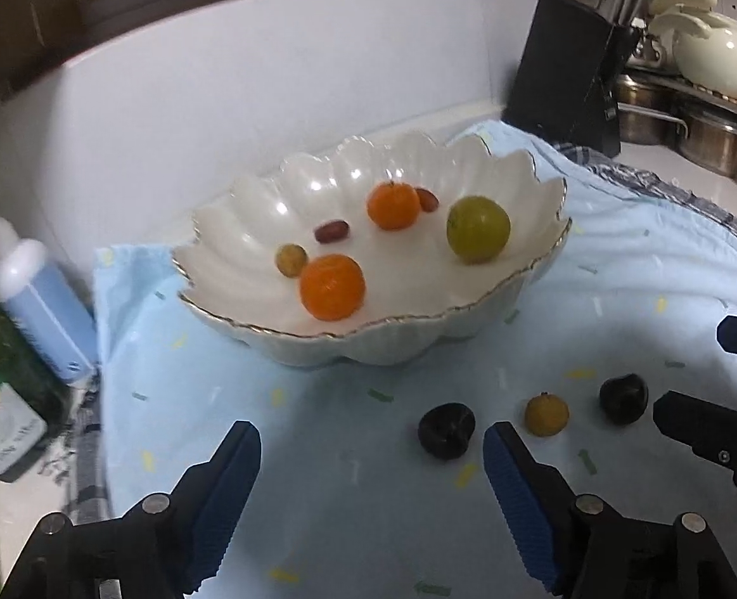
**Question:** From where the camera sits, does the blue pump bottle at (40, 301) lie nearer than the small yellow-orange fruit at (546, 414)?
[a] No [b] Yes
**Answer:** a

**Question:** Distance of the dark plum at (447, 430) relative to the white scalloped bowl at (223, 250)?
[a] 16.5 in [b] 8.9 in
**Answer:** b

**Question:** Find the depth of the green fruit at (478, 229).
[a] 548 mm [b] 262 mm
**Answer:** b

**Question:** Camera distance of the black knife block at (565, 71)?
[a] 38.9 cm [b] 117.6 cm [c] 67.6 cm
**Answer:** a

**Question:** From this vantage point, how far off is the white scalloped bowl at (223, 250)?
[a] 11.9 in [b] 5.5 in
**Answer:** a

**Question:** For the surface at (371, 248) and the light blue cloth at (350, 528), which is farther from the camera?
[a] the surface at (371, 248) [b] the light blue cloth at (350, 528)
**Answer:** a

